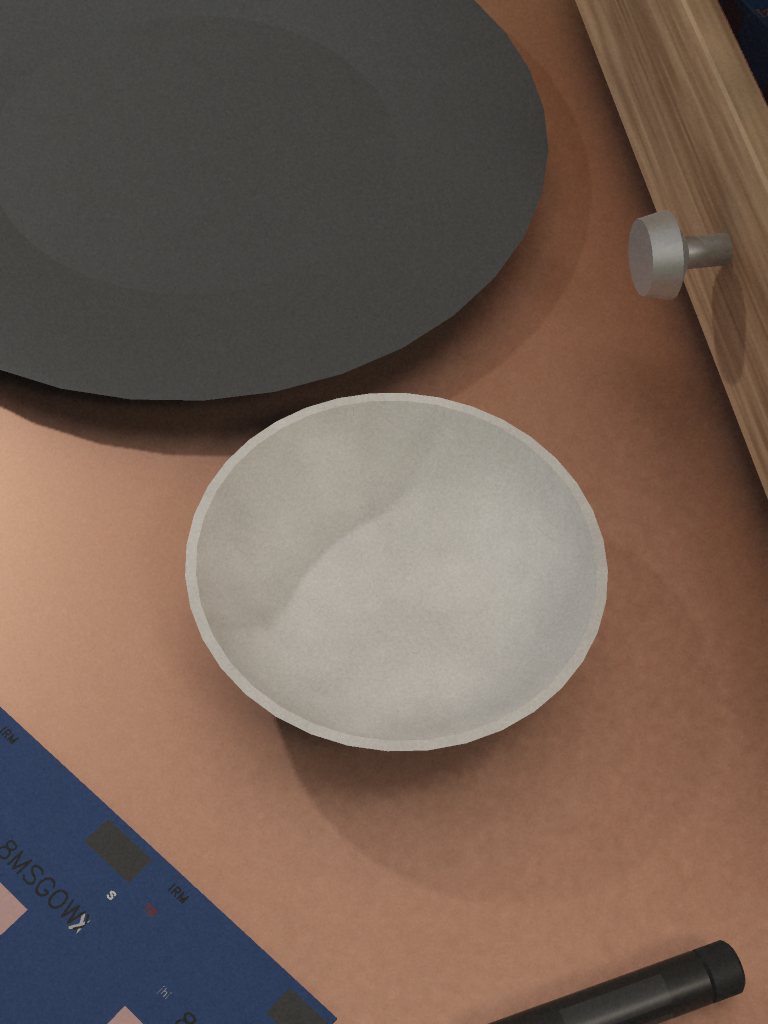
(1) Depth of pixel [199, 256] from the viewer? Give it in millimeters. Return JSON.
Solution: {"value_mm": 504}
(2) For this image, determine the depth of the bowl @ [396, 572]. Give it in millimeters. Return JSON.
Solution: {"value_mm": 435}
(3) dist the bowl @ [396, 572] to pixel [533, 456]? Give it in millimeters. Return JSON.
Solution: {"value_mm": 53}
